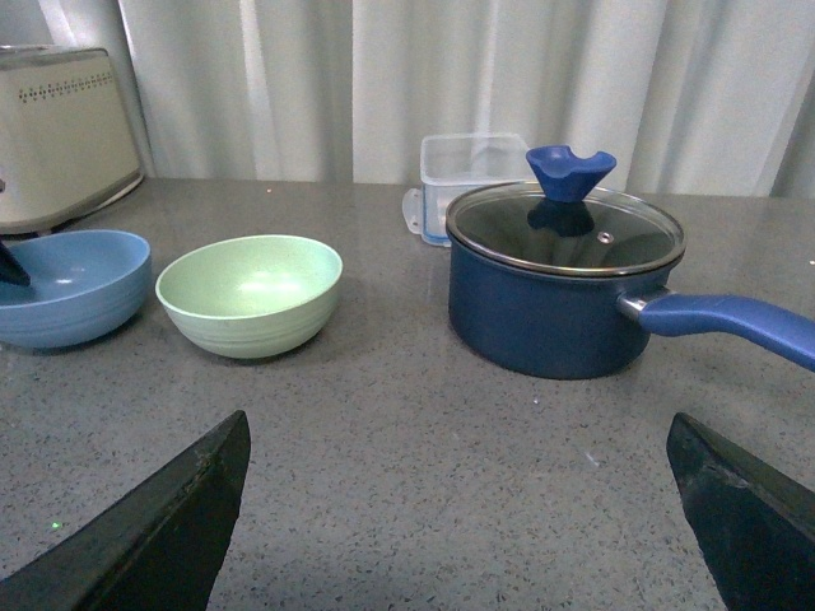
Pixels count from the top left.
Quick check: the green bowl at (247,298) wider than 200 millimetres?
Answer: No
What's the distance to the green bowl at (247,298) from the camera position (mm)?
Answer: 423
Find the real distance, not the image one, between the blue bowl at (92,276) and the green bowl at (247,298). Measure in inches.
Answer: 5.7
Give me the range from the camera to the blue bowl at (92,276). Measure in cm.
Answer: 44.2
